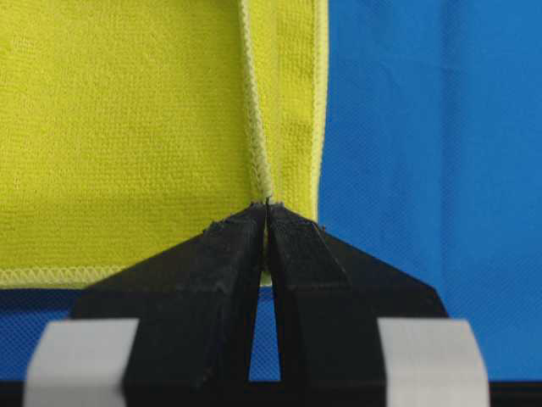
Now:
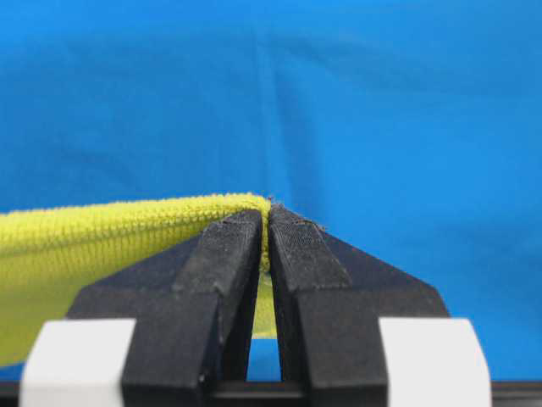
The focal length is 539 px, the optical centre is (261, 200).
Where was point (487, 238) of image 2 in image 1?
out of view
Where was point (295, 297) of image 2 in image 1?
on the gripper
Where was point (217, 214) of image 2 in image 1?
moved
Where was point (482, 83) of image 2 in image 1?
out of view
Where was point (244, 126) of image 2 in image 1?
out of view
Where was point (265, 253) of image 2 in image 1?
moved
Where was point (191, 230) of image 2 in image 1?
moved
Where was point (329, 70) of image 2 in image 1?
out of view
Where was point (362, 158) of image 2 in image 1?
out of view
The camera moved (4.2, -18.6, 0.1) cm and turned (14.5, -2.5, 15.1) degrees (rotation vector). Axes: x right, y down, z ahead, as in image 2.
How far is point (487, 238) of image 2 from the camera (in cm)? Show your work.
Match in image 1: out of view, so can't triangulate
Depth by eye ≈ 28.5 cm
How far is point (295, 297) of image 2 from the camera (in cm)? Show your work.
Match in image 1: it moves with the camera, so can't triangulate
Depth by eye ≈ 9.0 cm
